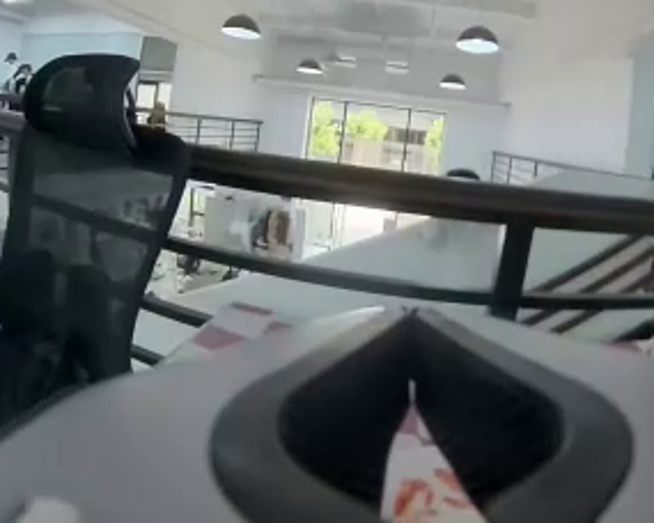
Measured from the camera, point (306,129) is 554.0 cm away.
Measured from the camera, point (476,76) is 464.2 cm away.
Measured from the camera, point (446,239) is 191.5 cm away.
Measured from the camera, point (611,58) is 225.6 cm away.
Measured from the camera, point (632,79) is 206.6 cm away.
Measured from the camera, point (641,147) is 227.9 cm away.
